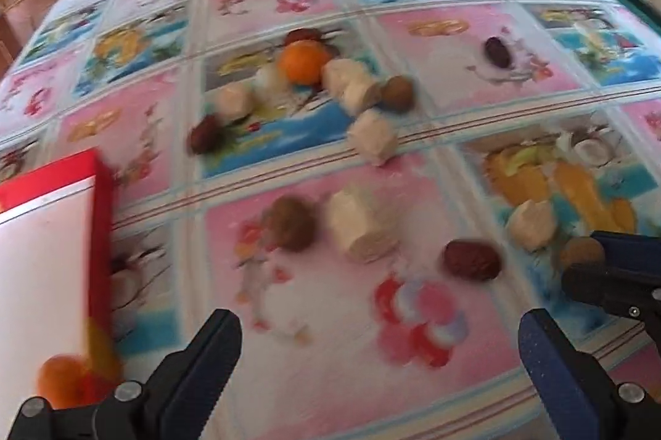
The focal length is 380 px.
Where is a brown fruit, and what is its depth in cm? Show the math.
Pixel: (476, 261)
Edges: (442, 260), (501, 260)
Size in pixels = 501 − 442 = 59 px
Physical size ≈ 2.7 cm
Distance = focal length × physical size ÷ size in pixels = 380 × 2.7 ÷ 59 = 17.4 cm
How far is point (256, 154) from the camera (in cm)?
20.9
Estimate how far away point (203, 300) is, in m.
0.16
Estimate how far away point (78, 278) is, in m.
0.16
